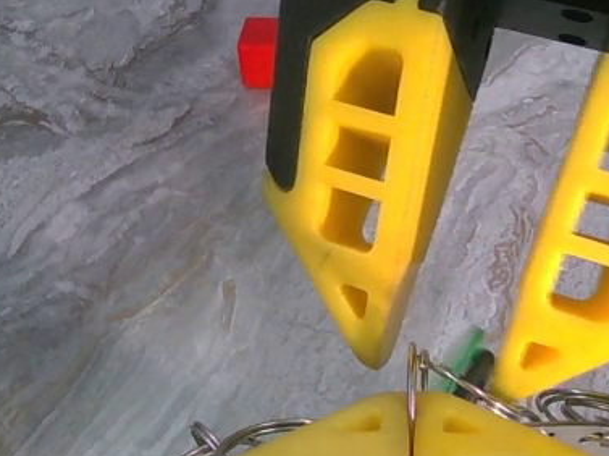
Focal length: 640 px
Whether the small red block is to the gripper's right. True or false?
False.
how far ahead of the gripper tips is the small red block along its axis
Approximately 0.275 meters.
